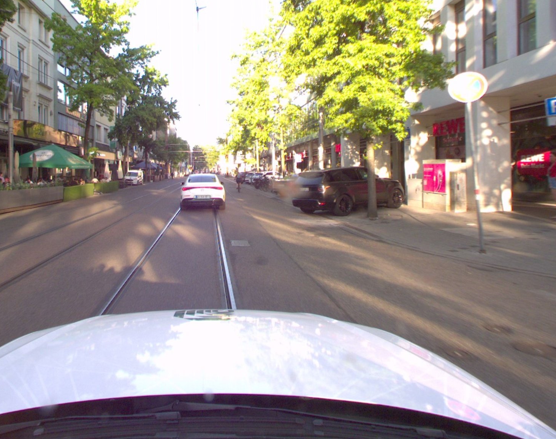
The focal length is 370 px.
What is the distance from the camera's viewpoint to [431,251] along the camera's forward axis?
823 centimetres

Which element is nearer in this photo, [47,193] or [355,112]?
[355,112]

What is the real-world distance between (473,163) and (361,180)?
349cm

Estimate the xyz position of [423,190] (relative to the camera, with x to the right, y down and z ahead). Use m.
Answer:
(5.34, -1.20, 15.66)

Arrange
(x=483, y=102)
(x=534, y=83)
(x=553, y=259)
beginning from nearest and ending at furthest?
(x=553, y=259) → (x=534, y=83) → (x=483, y=102)

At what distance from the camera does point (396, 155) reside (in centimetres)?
2625

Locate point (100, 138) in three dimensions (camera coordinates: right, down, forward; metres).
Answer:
(-22.60, -9.94, 42.73)

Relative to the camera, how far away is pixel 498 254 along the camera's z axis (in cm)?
785

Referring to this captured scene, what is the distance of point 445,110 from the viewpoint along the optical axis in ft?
53.3

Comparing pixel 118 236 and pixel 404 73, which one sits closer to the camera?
pixel 118 236

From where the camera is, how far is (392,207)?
1593 centimetres

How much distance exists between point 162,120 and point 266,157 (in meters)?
24.4

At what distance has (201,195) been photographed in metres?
13.7

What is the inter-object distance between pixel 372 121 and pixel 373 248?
5.71 m

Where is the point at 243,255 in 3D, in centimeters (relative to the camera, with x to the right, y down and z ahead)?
(-70, 64, 696)

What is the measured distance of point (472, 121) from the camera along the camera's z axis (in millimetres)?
13786

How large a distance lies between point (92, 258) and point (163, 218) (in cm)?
557

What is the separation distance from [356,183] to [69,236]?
32.9ft

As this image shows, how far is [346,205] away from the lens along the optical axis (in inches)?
558

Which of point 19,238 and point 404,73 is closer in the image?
point 19,238

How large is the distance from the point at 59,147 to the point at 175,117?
20863mm

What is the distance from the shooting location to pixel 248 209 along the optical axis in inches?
596

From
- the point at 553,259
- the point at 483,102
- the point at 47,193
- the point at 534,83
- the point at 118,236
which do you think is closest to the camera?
the point at 553,259
